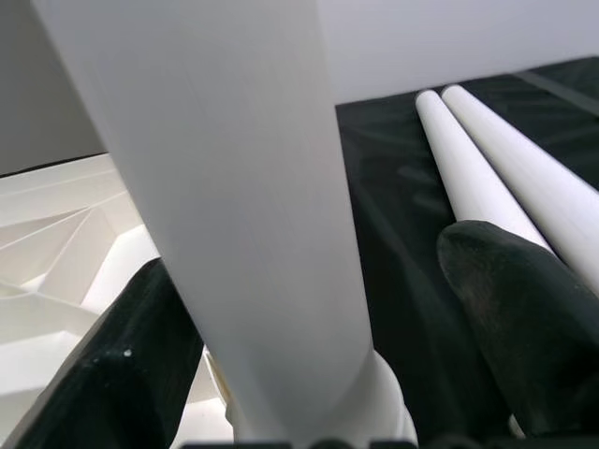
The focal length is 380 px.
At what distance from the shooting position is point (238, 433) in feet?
0.284

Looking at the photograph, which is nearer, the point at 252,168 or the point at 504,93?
the point at 252,168

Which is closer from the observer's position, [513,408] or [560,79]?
[513,408]

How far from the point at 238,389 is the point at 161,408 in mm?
17

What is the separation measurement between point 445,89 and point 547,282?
478 mm

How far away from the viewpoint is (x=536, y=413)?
0.213 feet

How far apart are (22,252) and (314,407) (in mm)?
318

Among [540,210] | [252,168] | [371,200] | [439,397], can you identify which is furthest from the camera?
[371,200]

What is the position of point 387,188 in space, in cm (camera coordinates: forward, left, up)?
(35.8, -8.3, 3.0)

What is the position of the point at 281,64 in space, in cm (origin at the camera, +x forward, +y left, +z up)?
(5.5, 0.3, 2.3)

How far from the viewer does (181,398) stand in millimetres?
69

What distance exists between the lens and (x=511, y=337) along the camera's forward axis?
0.226ft

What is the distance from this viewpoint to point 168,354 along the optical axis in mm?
66

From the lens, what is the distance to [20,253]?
301 mm

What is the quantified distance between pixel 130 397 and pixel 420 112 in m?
0.457

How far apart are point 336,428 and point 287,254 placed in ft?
0.137

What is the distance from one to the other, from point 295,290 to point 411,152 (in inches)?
15.16

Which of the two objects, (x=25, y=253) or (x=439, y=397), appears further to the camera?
(x=25, y=253)

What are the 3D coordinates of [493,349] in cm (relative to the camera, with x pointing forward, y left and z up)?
(7.5, -3.9, -2.6)

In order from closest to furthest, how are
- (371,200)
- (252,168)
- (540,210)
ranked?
1. (252,168)
2. (540,210)
3. (371,200)

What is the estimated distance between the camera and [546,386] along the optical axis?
63 mm

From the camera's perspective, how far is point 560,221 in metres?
0.234

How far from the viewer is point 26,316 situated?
0.245 metres
